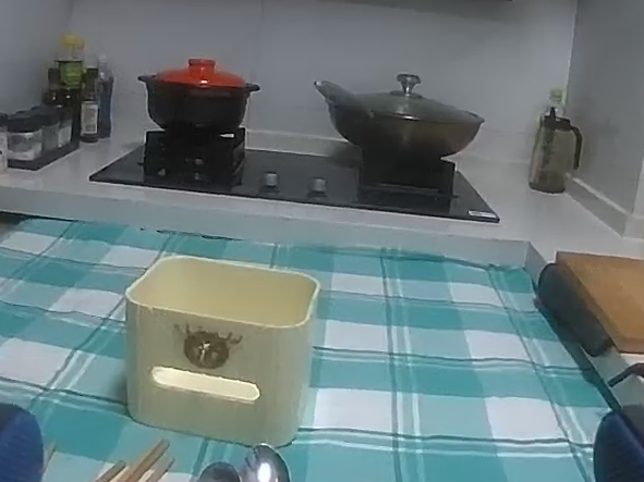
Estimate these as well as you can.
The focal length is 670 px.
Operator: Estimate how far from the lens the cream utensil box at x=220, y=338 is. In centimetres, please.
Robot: The camera sees the cream utensil box at x=220, y=338 at a depth of 54.3 centimetres.
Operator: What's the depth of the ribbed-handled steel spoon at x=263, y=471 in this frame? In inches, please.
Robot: The range from the camera to the ribbed-handled steel spoon at x=263, y=471 is 19.9 inches.
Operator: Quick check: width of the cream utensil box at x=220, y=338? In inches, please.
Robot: The true width of the cream utensil box at x=220, y=338 is 6.3 inches.
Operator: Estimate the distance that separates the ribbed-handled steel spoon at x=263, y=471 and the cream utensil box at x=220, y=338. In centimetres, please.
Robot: Measured point to point, the ribbed-handled steel spoon at x=263, y=471 and the cream utensil box at x=220, y=338 are 11.5 centimetres apart.
